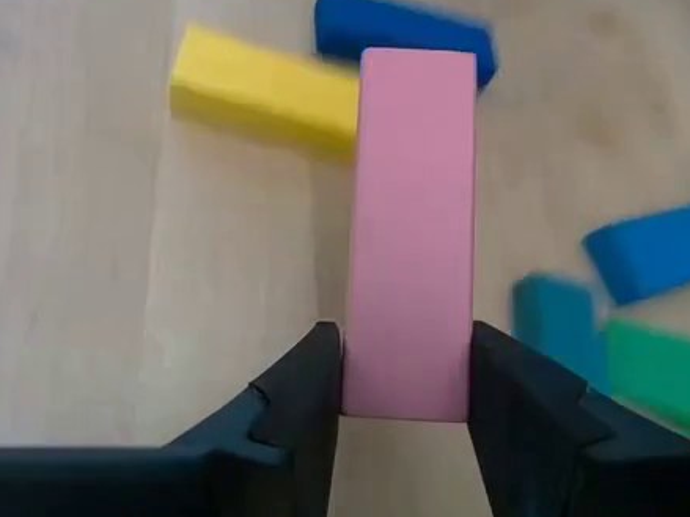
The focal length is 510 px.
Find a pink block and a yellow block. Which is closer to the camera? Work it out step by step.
Pink block: at (412, 230), depth ~ 9.9 cm
Yellow block: at (278, 95), depth ~ 15.7 cm
Depths: 9.9 < 15.7
Closer to the camera: pink block
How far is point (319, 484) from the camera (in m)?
0.080
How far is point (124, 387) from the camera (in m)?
0.122
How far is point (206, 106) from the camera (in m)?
0.154
